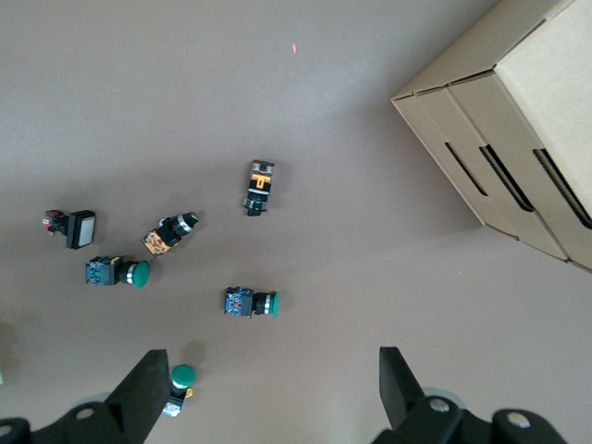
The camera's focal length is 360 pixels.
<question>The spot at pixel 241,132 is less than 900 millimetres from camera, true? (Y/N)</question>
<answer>Y.</answer>
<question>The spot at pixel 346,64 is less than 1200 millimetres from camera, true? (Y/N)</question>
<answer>Y.</answer>
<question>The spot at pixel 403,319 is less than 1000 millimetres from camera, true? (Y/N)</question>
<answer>Y.</answer>
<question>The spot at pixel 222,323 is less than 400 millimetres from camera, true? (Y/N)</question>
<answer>N.</answer>
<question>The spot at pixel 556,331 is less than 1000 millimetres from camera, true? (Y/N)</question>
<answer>Y.</answer>
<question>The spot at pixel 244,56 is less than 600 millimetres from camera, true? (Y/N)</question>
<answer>Y.</answer>
